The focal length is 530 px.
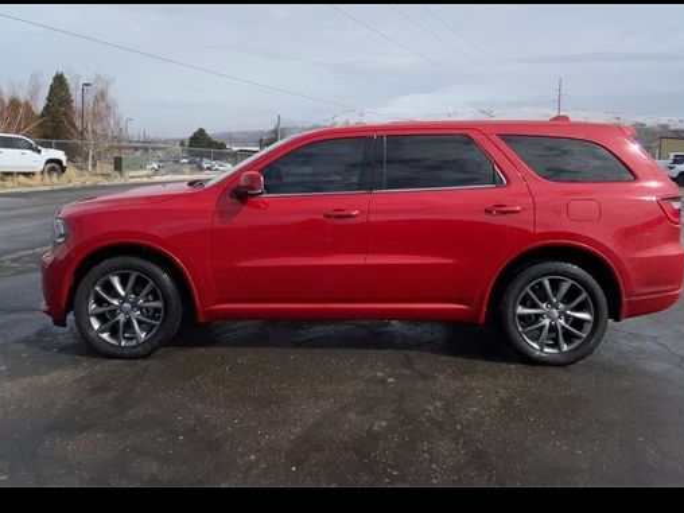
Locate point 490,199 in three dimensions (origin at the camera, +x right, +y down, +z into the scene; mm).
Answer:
(1073, -408, 3763)

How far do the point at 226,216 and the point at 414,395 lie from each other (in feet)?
5.96

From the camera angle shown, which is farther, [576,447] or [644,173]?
[644,173]

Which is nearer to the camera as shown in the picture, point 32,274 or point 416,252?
point 416,252

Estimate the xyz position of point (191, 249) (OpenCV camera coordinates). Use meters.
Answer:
(-1.09, -0.05, 3.87)

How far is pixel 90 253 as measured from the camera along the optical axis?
392cm

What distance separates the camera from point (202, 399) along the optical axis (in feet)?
11.2

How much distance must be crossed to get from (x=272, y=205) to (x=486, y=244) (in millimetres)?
1569

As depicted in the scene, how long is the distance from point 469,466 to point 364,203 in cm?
190

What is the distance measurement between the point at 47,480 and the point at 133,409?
0.72 meters

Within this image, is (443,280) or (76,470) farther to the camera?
(443,280)

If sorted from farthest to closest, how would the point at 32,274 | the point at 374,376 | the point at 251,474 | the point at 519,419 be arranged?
1. the point at 32,274
2. the point at 374,376
3. the point at 519,419
4. the point at 251,474

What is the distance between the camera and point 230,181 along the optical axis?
395 cm

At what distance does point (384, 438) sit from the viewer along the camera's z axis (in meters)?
2.93

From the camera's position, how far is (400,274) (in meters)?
3.82

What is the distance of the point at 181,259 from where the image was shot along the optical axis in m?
3.87

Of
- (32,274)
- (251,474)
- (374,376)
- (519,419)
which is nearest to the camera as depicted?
(251,474)

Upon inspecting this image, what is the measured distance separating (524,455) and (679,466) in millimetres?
762

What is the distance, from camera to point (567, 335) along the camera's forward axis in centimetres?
388

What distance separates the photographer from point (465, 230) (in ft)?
12.3

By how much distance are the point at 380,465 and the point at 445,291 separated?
59.4 inches

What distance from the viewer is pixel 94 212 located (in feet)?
12.8

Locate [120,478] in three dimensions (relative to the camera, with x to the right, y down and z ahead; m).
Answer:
(-1.07, 1.07, 2.60)
